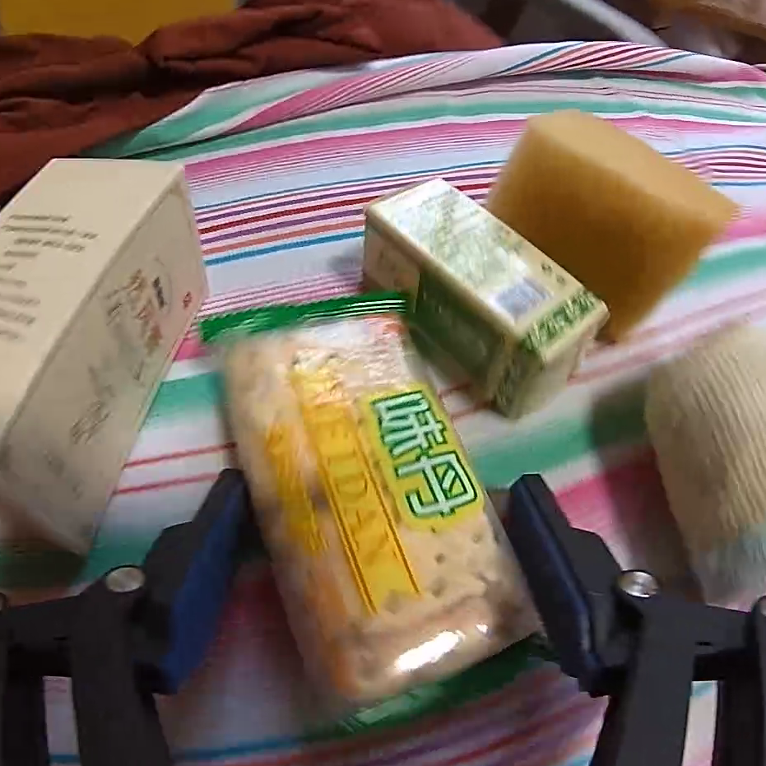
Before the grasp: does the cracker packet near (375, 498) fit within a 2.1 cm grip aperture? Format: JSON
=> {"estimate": false}
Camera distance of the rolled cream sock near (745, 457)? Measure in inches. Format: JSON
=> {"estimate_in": 3.7}
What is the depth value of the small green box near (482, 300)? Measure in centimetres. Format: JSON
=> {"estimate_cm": 12.8}
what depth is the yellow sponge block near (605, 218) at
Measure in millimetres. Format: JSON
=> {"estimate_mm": 135}
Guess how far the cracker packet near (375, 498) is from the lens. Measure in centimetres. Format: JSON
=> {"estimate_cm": 10.0}
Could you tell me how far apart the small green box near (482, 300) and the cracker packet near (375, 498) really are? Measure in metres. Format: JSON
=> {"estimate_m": 0.058}
